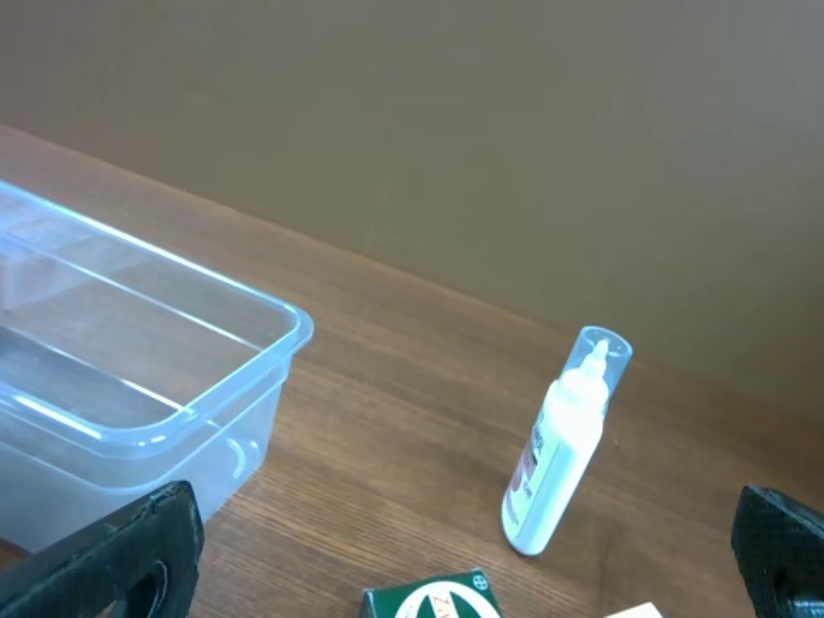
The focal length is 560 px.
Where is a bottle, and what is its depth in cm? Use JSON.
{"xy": [565, 436], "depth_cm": 29.5}
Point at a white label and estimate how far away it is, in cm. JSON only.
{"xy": [527, 479], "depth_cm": 32.3}
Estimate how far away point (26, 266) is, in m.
0.340
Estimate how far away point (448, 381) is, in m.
0.473
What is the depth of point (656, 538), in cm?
38.1
